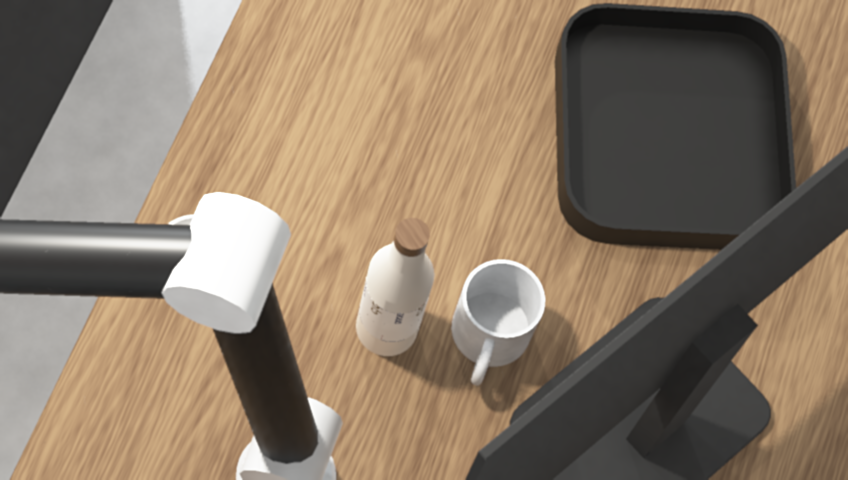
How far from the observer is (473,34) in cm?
209.6

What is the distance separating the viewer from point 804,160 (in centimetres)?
208.3

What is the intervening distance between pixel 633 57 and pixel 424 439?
0.475m

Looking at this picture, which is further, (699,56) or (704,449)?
(699,56)

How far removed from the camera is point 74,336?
2.754m

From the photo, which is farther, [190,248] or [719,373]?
[719,373]

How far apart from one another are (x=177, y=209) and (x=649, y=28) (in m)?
0.533

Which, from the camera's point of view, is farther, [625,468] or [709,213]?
[709,213]

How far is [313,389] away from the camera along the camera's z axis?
1.925 m

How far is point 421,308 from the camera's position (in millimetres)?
1856

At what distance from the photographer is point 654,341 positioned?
1.514 meters

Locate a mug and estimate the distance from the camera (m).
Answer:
[497, 314], 1.973 m

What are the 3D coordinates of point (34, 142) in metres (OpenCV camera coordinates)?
(-0.546, -0.137, 2.831)

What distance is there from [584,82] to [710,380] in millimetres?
426

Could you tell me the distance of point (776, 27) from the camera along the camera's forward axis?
214.1 cm

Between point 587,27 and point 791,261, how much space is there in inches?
17.76

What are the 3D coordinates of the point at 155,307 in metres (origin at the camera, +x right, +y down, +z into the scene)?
(-0.258, 0.065, 1.940)

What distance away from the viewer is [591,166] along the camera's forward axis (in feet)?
6.721
